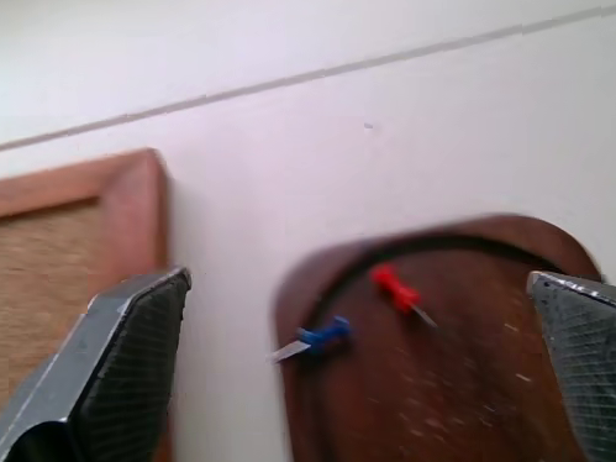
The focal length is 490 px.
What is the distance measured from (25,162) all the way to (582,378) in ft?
0.65

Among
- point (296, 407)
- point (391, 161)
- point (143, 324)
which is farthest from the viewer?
point (391, 161)

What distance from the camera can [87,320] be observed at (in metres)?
0.07

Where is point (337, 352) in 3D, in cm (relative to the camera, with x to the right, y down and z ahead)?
(0.8, 3.5, 13.8)

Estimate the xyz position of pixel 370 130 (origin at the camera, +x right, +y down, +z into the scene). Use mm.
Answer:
(23, -37, 185)

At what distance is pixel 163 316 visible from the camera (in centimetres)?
8.4

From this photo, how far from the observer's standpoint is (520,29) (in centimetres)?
20.7

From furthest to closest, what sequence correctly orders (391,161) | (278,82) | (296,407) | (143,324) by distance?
(278,82), (391,161), (296,407), (143,324)

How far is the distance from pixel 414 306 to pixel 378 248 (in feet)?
0.07

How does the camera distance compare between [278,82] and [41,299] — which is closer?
[41,299]

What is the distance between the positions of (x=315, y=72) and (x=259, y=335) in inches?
4.51

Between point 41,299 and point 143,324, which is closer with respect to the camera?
point 143,324

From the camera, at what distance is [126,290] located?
0.08 m

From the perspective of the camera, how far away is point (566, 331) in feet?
0.29

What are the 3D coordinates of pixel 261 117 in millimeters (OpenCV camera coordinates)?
(-18, -44, 191)

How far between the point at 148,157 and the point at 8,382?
8.6 cm

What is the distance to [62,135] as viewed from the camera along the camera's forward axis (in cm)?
19.3

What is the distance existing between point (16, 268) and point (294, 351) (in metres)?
0.10

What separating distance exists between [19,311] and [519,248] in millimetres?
156

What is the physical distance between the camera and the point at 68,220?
0.16 m

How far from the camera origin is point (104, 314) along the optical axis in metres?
0.07

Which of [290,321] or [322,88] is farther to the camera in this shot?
[322,88]

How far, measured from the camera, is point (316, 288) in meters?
0.15
